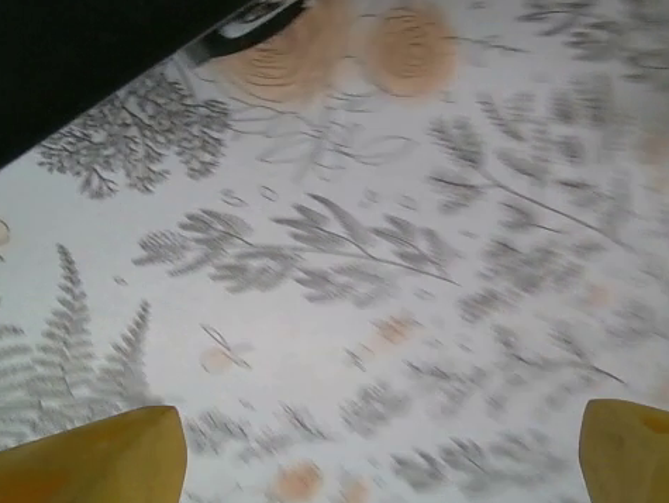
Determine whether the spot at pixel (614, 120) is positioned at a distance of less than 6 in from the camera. no
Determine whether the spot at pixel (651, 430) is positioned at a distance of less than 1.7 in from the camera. no
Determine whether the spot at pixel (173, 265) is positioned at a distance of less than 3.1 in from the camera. no
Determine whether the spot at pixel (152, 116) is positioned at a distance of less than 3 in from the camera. no
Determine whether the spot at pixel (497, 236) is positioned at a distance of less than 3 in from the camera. no
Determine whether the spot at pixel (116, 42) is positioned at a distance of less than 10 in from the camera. yes
